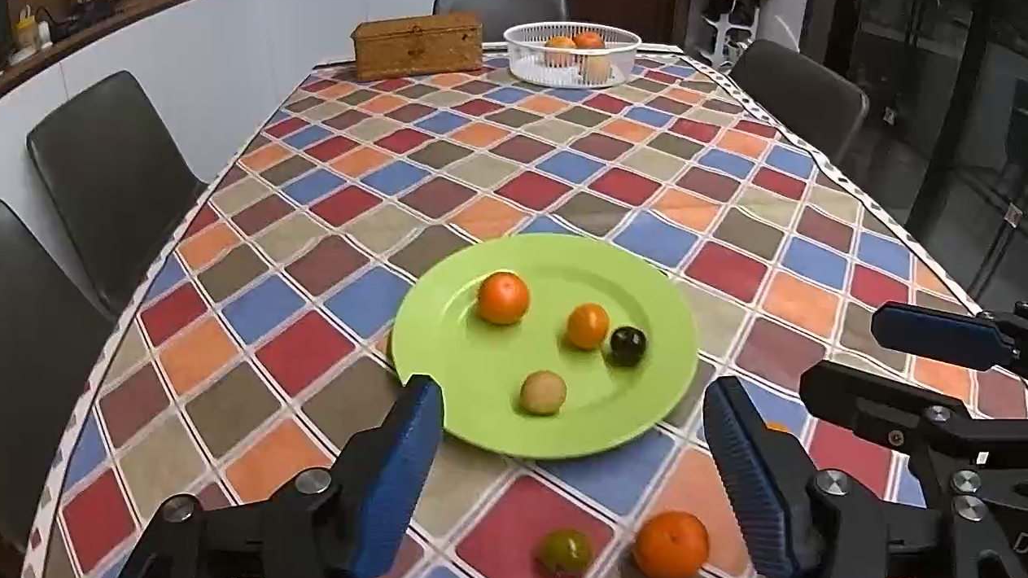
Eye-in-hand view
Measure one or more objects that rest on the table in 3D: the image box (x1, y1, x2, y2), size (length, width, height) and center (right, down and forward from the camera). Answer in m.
1. green round fruit: [535, 528, 593, 576], [0.024, 0.024, 0.023], [0.023, 0.142, 0.237] m

